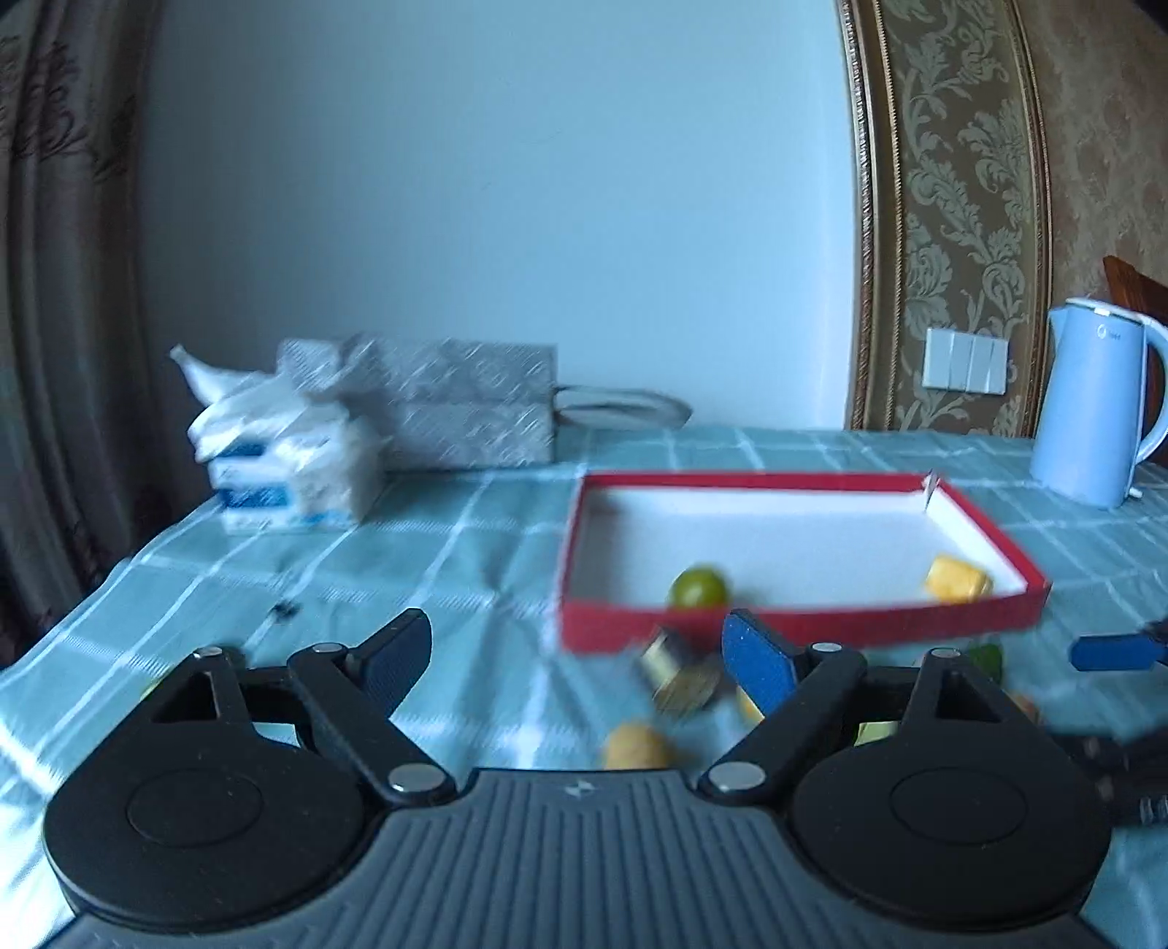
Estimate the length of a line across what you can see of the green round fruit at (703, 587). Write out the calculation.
Physical size ≈ 3.1 cm
Edges: (671, 587), (727, 587)
Size in pixels = 727 - 671 = 56 px
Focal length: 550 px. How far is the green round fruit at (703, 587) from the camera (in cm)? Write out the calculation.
Depth = focal length * physical size / size in pixels = 550 * 3.1 / 56 = 30.4 cm
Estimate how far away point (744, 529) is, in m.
0.407
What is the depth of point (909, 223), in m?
0.614
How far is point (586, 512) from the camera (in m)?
0.431
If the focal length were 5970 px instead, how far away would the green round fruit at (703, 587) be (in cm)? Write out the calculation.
Depth = focal length * physical size / size in pixels = 5970 * 3.1 / 56 = 330.5 cm
